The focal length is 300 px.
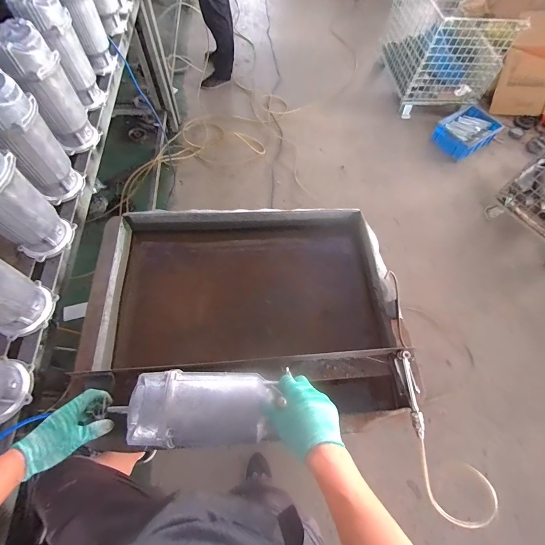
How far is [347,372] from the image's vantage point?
68.1 cm

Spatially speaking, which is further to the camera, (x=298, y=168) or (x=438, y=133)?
(x=438, y=133)

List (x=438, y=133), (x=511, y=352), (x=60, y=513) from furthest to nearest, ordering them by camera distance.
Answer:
1. (x=438, y=133)
2. (x=511, y=352)
3. (x=60, y=513)

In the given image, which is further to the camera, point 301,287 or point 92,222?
point 92,222

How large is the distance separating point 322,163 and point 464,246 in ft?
3.665

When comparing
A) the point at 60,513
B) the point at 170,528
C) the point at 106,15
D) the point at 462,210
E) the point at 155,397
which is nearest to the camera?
the point at 170,528

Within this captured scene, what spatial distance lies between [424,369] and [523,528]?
2.270 ft

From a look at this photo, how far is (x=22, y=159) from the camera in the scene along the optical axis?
2.358 feet

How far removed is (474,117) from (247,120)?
1.748 metres

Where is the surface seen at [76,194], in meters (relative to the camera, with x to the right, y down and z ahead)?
(-0.565, -0.224, 0.854)

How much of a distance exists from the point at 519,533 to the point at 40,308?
6.307 ft

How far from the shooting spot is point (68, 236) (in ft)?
2.598

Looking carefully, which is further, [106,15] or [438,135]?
[438,135]

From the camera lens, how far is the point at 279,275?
37.23 inches

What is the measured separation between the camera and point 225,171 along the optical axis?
208.5 centimetres

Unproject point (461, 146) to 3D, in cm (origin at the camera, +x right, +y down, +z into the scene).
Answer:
(139.0, -92.5, 217.9)

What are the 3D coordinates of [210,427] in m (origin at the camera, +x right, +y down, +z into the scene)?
(-0.109, 0.271, 0.517)

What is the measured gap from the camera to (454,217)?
2.035 metres

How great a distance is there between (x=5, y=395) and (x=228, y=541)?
542mm

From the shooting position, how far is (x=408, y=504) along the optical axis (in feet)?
4.182

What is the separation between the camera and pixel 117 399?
628 mm

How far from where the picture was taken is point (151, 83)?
72.60 inches

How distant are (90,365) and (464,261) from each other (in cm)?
213.8
